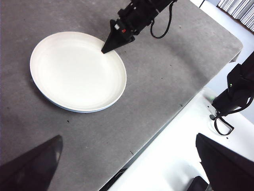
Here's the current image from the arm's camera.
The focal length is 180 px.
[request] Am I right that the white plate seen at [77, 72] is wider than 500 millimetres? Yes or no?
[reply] no
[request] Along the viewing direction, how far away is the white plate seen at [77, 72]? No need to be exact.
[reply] I'd estimate 45 centimetres.
